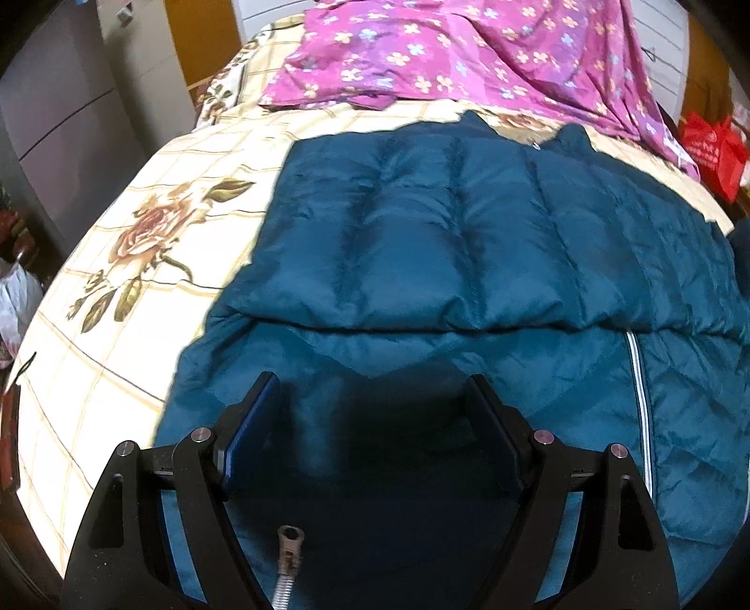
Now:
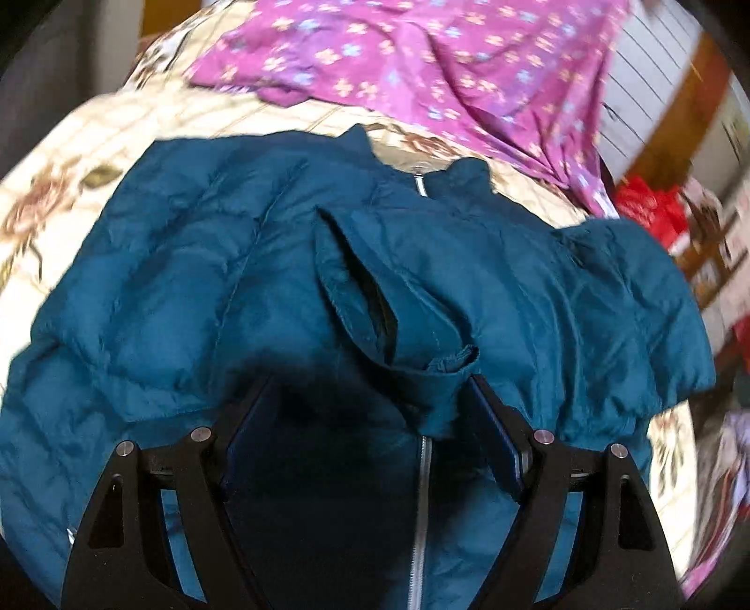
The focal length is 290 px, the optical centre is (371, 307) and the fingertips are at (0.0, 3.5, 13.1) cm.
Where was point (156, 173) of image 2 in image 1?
[325, 162]
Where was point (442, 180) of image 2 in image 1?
[558, 144]
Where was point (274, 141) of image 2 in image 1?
[413, 130]
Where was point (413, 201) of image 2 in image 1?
[559, 162]
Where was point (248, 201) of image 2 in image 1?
[434, 174]
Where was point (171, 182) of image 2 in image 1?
[344, 168]
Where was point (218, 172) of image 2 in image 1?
[384, 156]
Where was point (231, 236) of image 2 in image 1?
[437, 201]
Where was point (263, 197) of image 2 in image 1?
[445, 170]
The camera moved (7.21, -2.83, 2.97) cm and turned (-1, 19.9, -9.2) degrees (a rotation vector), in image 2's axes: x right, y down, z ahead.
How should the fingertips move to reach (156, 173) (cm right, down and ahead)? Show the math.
In image 1: (325, 162)
Lens distortion: too large to triangulate
Depth by eye ≈ 15.6 cm
Right of the camera ≈ -16.2 cm
Down from the camera ≈ -10.0 cm
Offset = (right, down, depth) - fingertips = (-16.2, -10.0, 15.6) - (0.0, 3.5, 13.1) = (-16.2, -13.5, 2.5) cm
Is that point where the fingertips would close? no
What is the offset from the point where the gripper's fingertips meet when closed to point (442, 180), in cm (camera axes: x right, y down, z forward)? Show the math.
In image 1: (558, 144)
Lens distortion: too large to triangulate
Depth by eye ≈ 27.3 cm
Right of the camera ≈ 7.3 cm
Down from the camera ≈ -13.0 cm
Offset = (right, down, depth) - fingertips = (7.3, -13.0, 27.3) - (0.0, 3.5, 13.1) = (7.3, -16.5, 14.2) cm
Is that point where the fingertips would close? no
